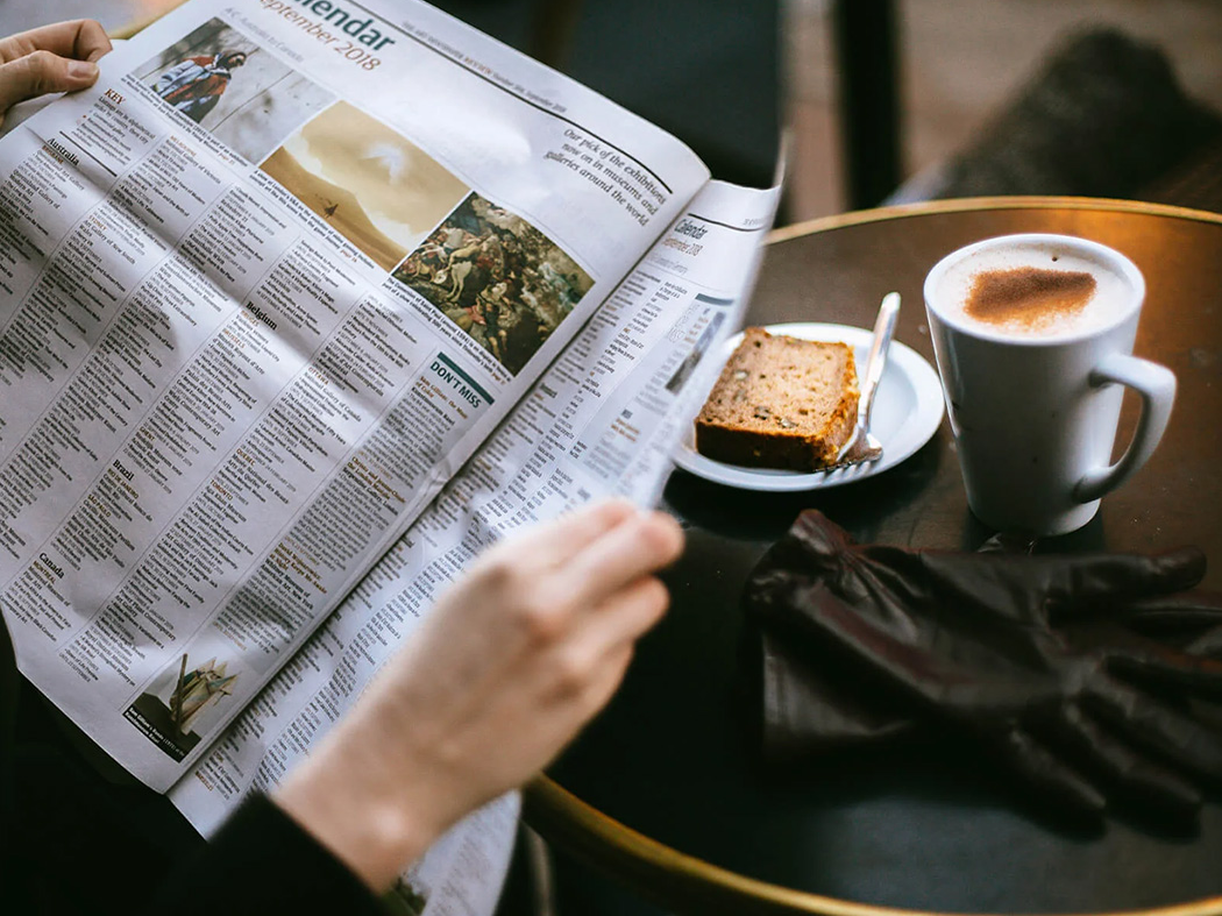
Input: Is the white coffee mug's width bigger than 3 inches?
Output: Yep
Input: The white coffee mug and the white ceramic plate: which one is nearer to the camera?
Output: white coffee mug
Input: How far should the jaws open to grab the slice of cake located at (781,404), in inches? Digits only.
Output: 3.4
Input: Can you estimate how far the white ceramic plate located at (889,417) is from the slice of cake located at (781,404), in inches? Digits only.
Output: 2.3
